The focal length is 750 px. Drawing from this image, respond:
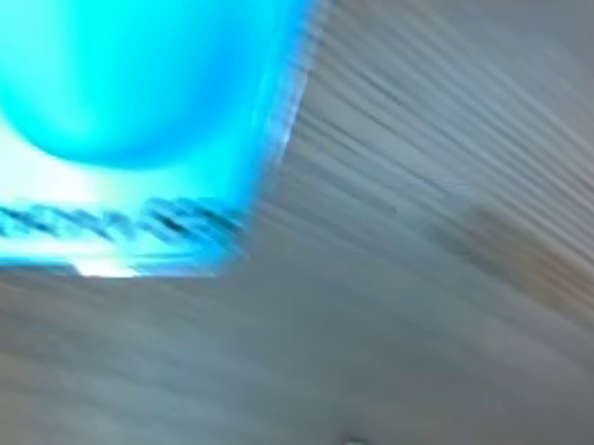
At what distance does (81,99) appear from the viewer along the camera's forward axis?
0.452 ft

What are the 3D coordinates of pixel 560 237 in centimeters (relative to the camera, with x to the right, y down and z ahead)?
(7.4, 0.5, 22.9)

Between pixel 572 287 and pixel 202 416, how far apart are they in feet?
0.40

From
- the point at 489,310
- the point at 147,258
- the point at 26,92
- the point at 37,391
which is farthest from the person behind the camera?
the point at 489,310

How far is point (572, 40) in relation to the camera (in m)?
0.19

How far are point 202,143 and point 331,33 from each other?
0.04 m

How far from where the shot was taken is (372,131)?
18.1cm

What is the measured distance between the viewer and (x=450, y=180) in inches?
7.84

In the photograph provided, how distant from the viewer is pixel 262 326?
20.3cm

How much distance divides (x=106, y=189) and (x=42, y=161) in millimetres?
15

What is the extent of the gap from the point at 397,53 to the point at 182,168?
0.05m

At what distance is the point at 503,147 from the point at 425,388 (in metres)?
0.09

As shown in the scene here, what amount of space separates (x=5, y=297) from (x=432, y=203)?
11.0 centimetres

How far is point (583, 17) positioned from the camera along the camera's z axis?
0.19m

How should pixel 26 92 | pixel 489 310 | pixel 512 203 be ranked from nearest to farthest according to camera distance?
1. pixel 26 92
2. pixel 512 203
3. pixel 489 310

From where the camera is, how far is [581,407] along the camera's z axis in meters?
0.30

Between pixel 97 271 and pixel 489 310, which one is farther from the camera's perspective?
pixel 489 310

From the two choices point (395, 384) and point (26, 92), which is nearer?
point (26, 92)

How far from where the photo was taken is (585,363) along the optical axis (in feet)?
0.91

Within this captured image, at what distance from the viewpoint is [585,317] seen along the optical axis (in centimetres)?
26.0

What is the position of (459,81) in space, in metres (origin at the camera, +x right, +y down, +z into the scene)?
(0.036, -0.032, 0.183)

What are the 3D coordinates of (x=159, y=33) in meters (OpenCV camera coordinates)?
(-0.026, -0.034, 0.137)
